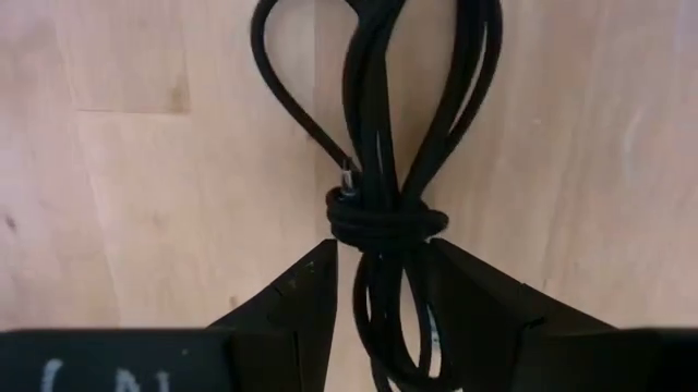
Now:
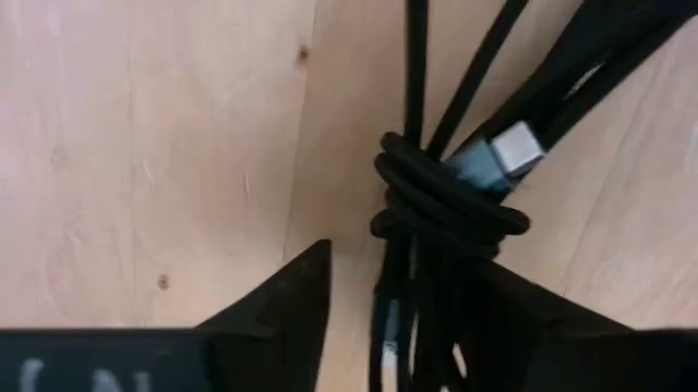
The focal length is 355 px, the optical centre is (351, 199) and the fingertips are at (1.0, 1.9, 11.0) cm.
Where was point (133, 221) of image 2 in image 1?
[209, 262]
